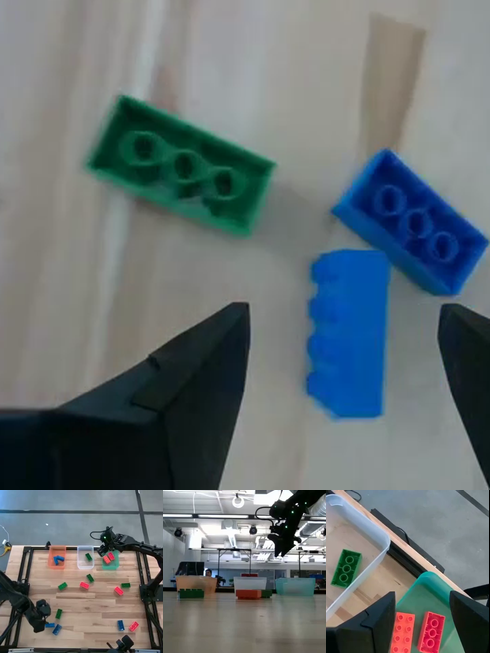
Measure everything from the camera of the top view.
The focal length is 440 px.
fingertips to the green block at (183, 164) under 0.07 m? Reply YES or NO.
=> NO
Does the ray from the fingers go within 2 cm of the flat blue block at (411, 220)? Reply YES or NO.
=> NO
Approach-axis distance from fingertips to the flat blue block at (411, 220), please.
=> 0.094 m
